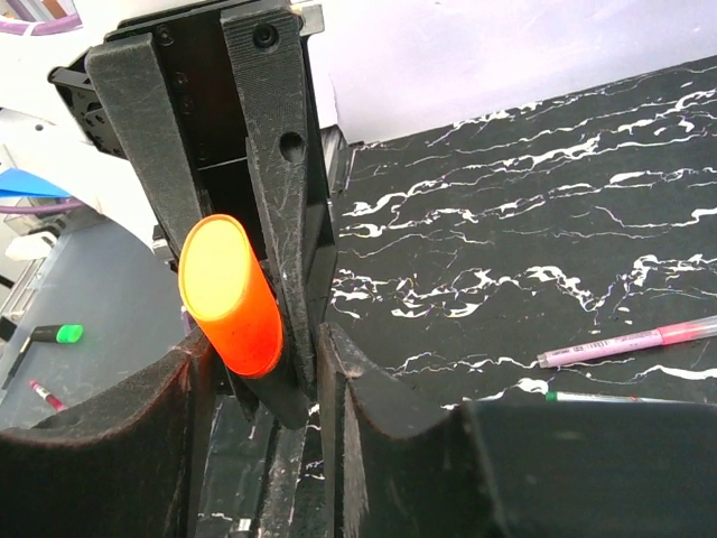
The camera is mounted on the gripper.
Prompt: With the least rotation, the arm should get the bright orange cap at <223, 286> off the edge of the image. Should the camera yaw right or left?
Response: Right.

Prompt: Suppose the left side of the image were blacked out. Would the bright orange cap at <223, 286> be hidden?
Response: Yes.

